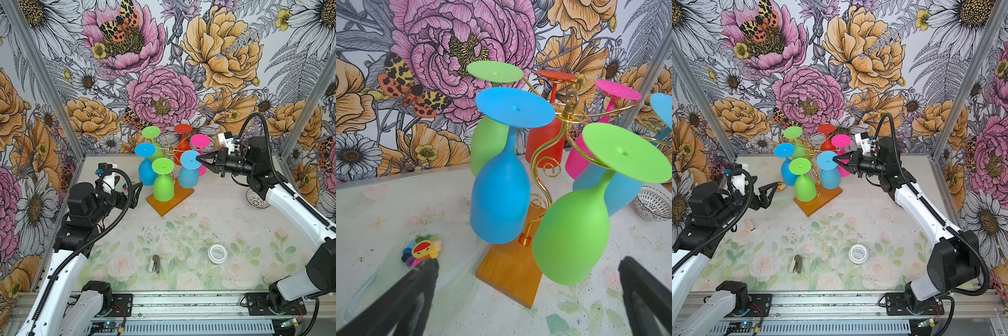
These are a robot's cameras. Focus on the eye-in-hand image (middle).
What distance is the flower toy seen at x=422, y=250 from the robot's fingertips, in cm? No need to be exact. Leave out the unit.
37
